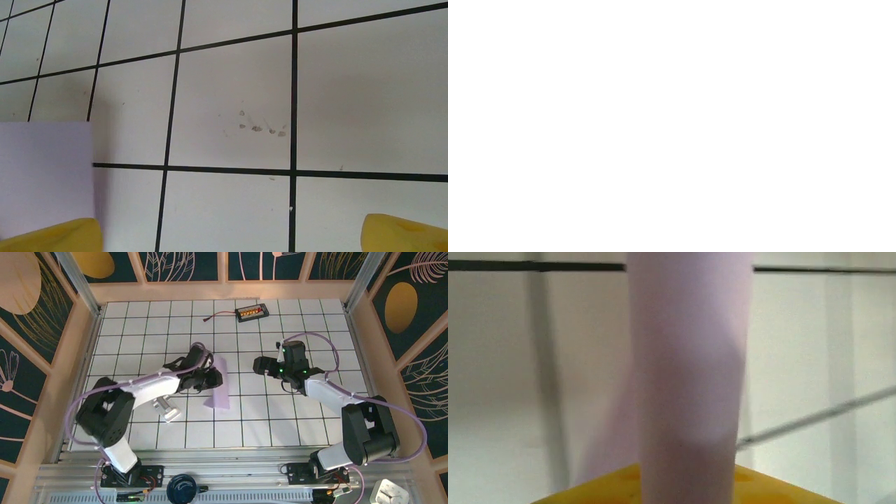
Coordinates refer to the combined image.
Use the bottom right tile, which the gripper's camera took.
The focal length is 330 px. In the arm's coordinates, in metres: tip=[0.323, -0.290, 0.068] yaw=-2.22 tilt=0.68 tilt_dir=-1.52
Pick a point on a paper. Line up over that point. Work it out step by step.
Paper: pixel (690, 345)
Going straight down, the gripper lands at: (606, 425)
Gap right in the picture ≈ -0.023 m, after correcting for the viewing angle (in raw pixels, the point is right of the landing spot)
Gap up in the picture ≈ 0.038 m
Picture right, in the arm's axes = (cos(yaw), sin(yaw)) = (cos(-2.22), sin(-2.22)) = (-0.605, -0.797)
Picture up, in the arm's axes = (-sin(yaw), cos(yaw)) = (0.797, -0.605)
Move = gap right × picture right + gap up × picture up = -0.023 × (-0.605, -0.797) + 0.038 × (0.797, -0.605) = (0.044, -0.005) m
Target = tip + move = (0.323, -0.290) + (0.044, -0.005) = (0.367, -0.295) m
Length of the move = √(0.044² + (-0.005)²) = 0.044 m
Lined up to begin with (within 0.02 m)? 0.044 ≥ 0.02, so no
